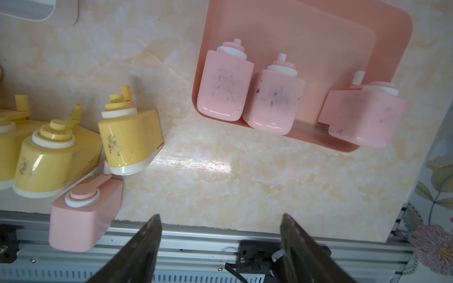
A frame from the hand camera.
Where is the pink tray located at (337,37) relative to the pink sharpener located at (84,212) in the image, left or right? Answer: right
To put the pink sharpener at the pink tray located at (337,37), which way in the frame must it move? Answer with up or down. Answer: up
